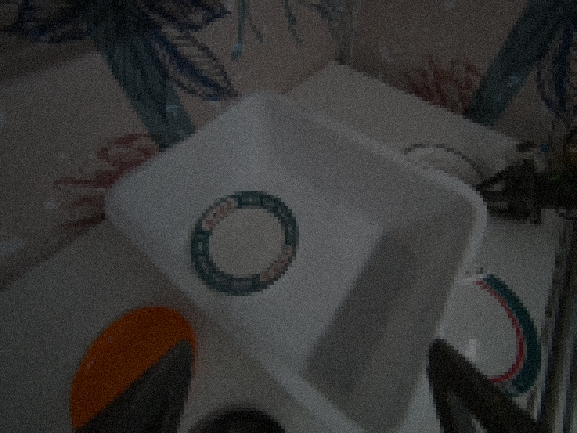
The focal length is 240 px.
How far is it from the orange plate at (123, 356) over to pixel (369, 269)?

0.383 m

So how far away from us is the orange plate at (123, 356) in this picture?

0.363 m

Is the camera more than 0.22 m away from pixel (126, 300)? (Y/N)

Y

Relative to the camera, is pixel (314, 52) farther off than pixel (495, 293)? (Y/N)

Y

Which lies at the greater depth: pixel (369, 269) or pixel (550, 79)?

pixel (550, 79)

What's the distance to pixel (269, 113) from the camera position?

0.454 m

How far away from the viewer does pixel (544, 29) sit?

0.455 m

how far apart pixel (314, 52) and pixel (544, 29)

0.539 m

